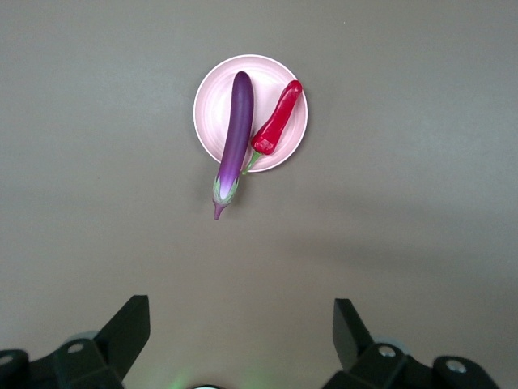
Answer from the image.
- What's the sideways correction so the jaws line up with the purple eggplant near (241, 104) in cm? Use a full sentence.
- I need to move sideways to line up with the purple eggplant, and the move is 2.3 centimetres to the left.
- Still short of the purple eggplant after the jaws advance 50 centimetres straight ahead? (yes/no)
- No.
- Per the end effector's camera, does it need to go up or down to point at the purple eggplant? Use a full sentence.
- To be aimed dead at the purple eggplant, I should move in my camera view up.
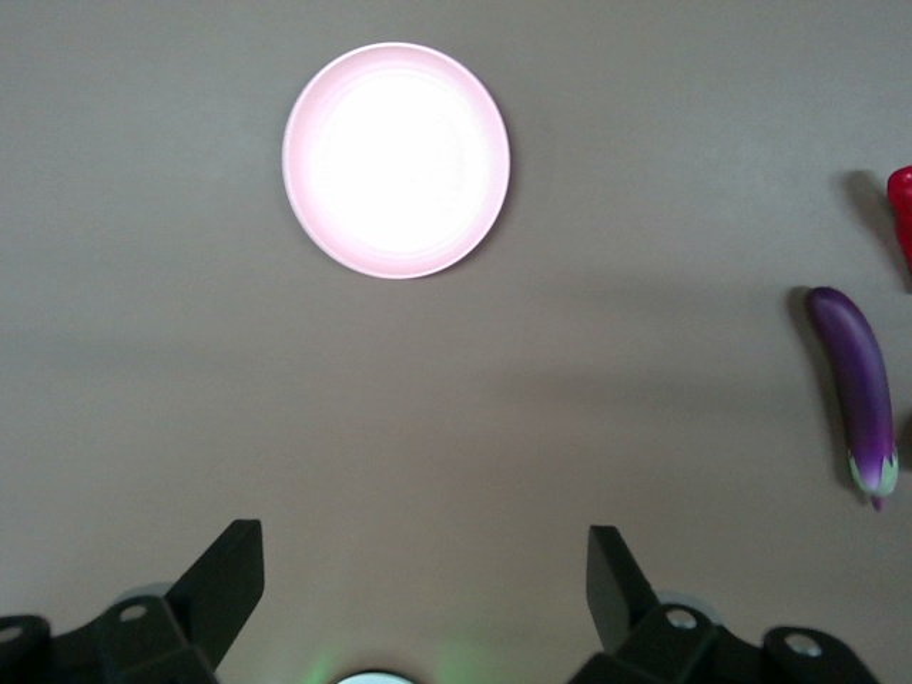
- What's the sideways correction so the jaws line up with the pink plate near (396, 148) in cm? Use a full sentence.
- I need to move sideways to line up with the pink plate, and the move is 4.7 centimetres to the left.
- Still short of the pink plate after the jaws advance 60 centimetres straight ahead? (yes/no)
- No.
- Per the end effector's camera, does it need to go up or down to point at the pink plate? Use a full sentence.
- To be aimed dead at the pink plate, I should move in my camera view up.
